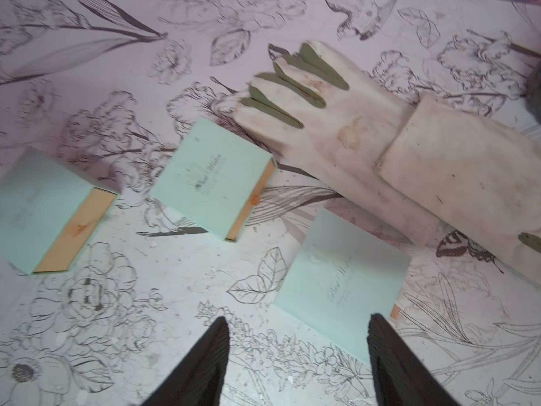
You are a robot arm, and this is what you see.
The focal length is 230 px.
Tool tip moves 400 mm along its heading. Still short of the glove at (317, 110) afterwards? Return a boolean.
false

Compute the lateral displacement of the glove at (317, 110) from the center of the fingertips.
Estimate: 1.8 cm to the right.

